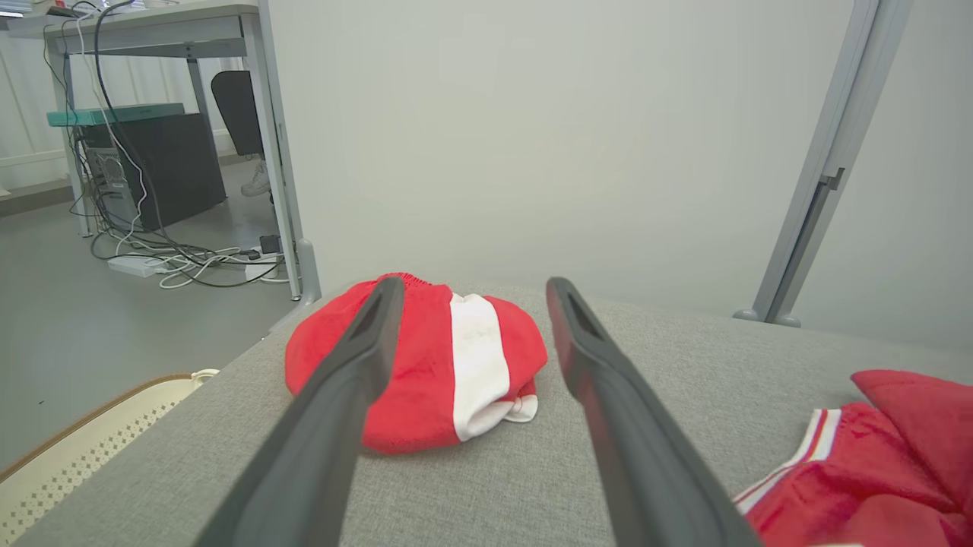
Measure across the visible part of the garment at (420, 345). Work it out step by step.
True span ≈ 12.9 cm
Edges: (391, 453), (437, 285)
Span in the image = sqrt((437 - 391)^2 + (453 - 285)^2) = 174 px
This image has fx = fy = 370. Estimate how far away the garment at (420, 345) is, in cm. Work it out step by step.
Distance = focal length * true span / span in the image = 370 * 12.9 / 174 = 27.4 cm
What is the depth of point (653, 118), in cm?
59.0
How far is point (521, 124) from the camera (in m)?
0.650
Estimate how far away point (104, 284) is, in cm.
112.9
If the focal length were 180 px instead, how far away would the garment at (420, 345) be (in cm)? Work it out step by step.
Distance = focal length * true span / span in the image = 180 * 12.9 / 174 = 13.3 cm
